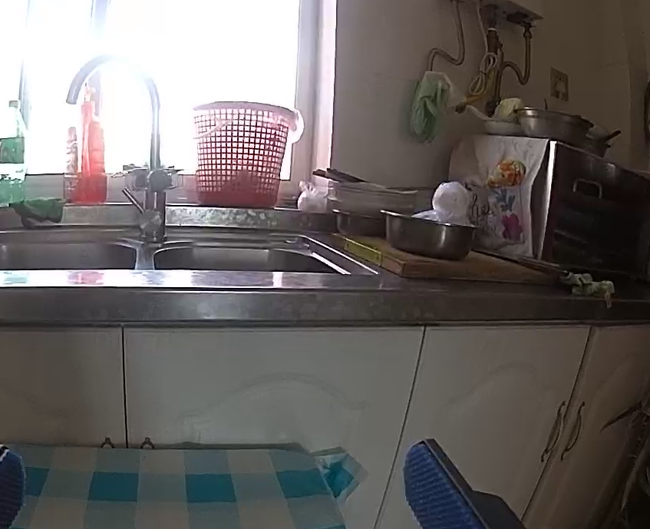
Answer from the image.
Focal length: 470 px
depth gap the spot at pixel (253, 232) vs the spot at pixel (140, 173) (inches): 5.8
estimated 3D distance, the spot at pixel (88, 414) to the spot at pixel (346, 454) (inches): 13.8
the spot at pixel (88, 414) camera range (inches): 19.9
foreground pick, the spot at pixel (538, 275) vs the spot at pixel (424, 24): spot at pixel (538, 275)
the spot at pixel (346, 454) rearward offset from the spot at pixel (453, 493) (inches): 20.6
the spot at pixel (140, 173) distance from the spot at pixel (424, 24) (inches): 31.7
